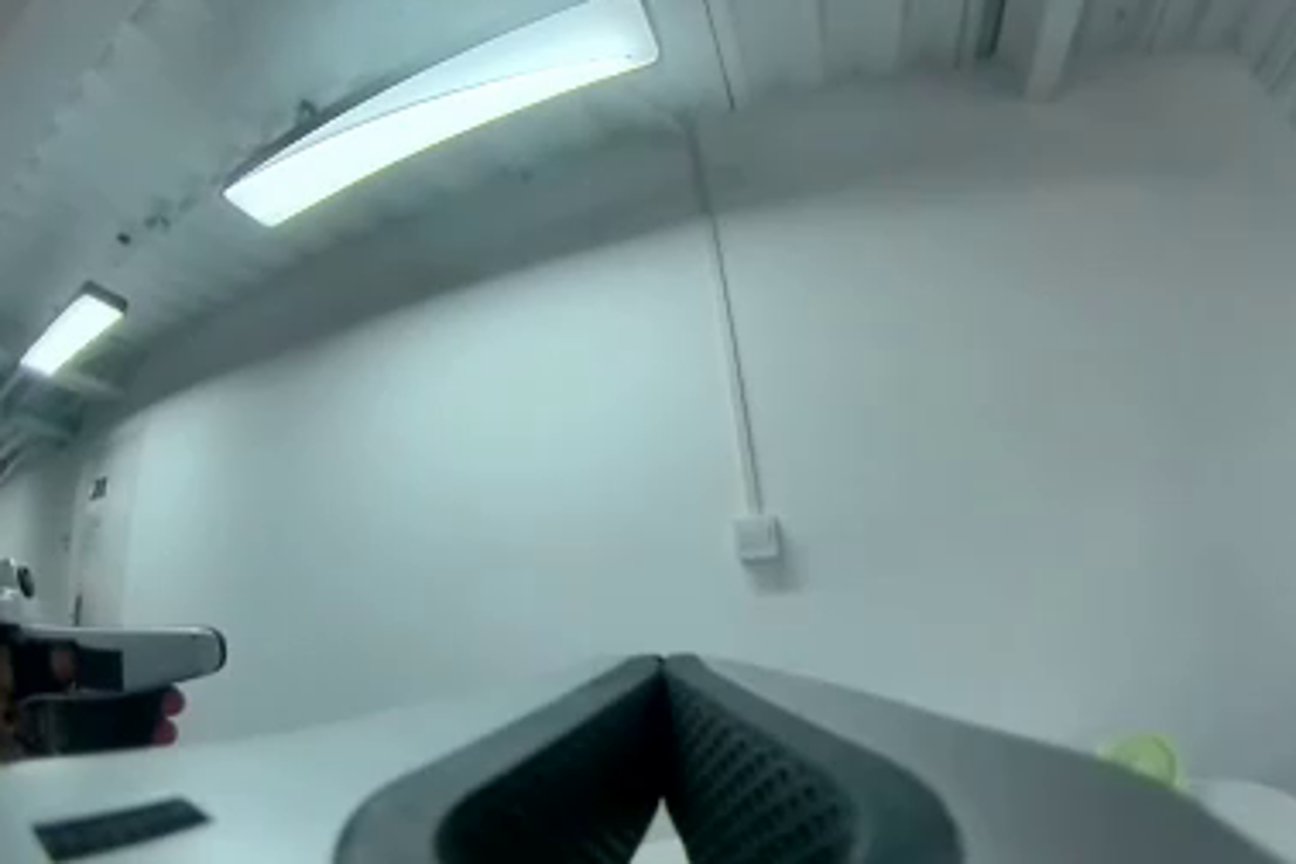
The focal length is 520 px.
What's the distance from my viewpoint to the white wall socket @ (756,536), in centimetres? 105.2 centimeters
